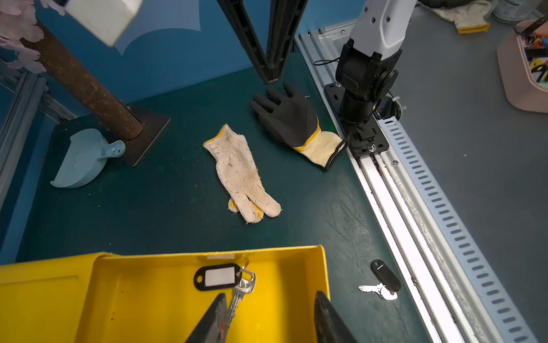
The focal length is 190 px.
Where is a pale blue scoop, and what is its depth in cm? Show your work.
Location: (90, 150)
Endpoints: (78, 186), (101, 135)
Size in the image = √((101 - 78)² + (186 - 135)²) = 56 px
True size ≈ 11.8 cm
Distance from the camera = focal length × true size / size in the image = 190 × 11.8 / 56 = 40.0 cm
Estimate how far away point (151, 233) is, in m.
0.370
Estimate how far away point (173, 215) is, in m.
0.379
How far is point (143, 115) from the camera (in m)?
0.486
